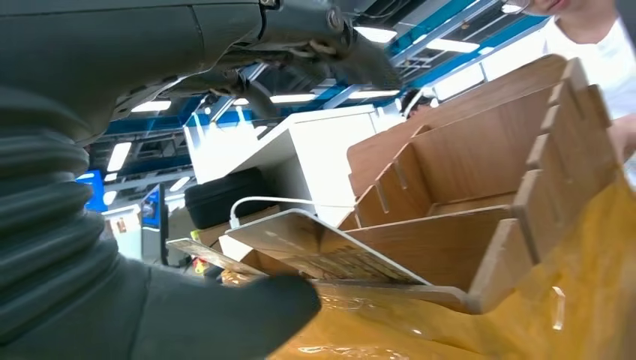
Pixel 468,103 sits 188 millimeters from the camera.
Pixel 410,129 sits 224 millimeters from the camera.
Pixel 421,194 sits 198 millimeters from the camera.
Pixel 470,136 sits 177 millimeters from the camera.
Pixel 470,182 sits 184 millimeters from the camera.
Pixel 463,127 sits 178 millimeters from the camera.
